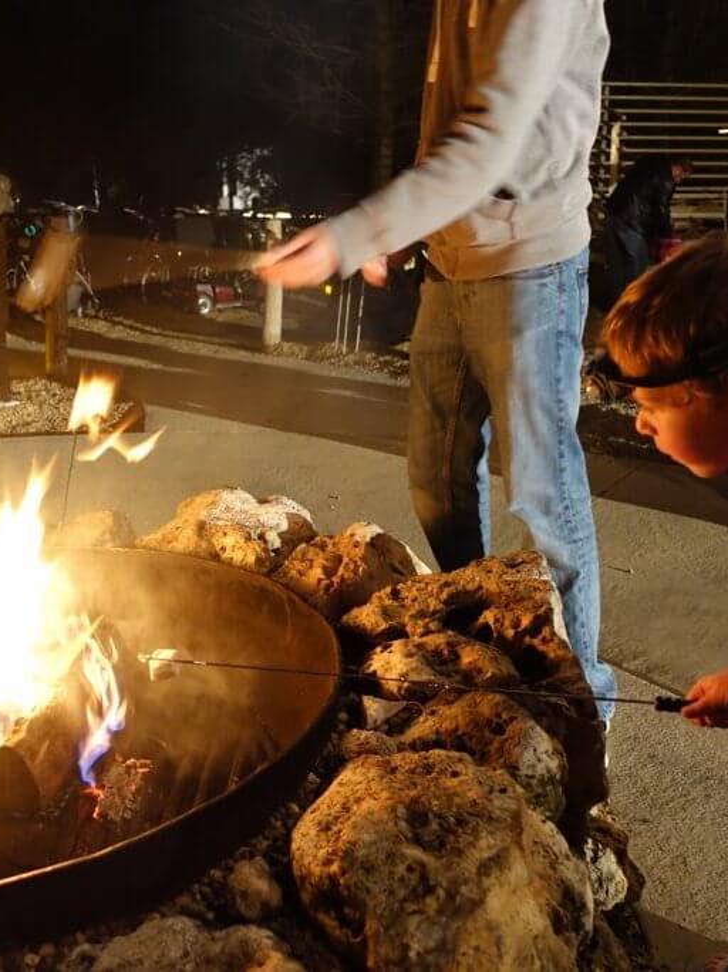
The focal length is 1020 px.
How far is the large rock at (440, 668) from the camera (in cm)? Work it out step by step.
Endpoints: (361, 672), (506, 656)
True span ≈ 34.9 cm
Span in the image = √((506 − 361)² + (672 − 656)²) = 146 px
Distance = focal length × true span ÷ span in the image = 1020 × 34.9 ÷ 146 = 243.8 cm
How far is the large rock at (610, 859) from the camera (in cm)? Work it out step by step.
Endpoints: (600, 804), (625, 908)
True span ≈ 24.3 cm
Span in the image = √((625 − 600)² + (908 − 804)²) = 107 px
Distance = focal length × true span ÷ span in the image = 1020 × 24.3 ÷ 107 = 231.6 cm
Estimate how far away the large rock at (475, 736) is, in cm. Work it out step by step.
Endpoints: (408, 722), (566, 800)
True span ≈ 37.1 cm
Span in the image = √((566 − 408)² + (800 − 722)²) = 176 px
Distance = focal length × true span ÷ span in the image = 1020 × 37.1 ÷ 176 = 215.0 cm
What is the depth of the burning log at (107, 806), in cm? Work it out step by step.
Endpoints: (70, 844), (154, 769)
True span ≈ 24.2 cm
Span in the image = √((154 − 70)² + (844 − 769)²) = 113 px
Distance = focal length × true span ÷ span in the image = 1020 × 24.2 ÷ 113 = 218.4 cm
